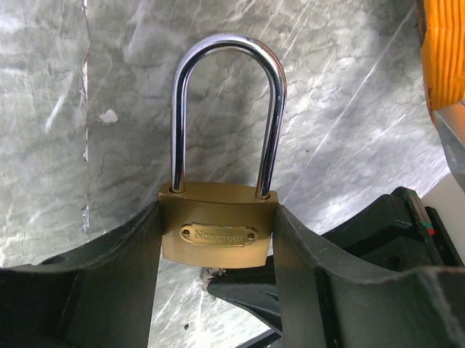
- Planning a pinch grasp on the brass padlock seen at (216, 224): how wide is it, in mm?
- 46 millimeters
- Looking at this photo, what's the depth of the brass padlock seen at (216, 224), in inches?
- 5.4 inches
